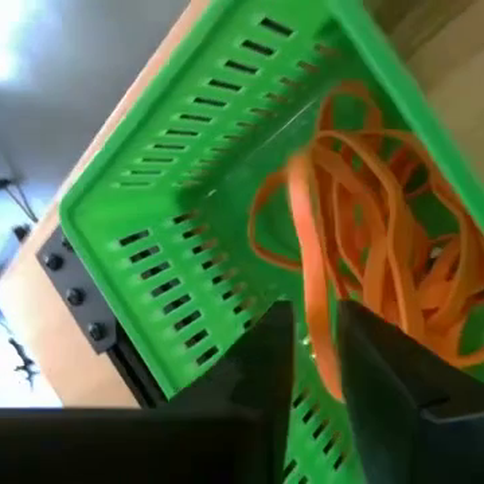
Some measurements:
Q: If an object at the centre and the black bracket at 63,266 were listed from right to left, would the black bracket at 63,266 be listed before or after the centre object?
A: after
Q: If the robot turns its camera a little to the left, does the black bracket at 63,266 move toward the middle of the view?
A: yes
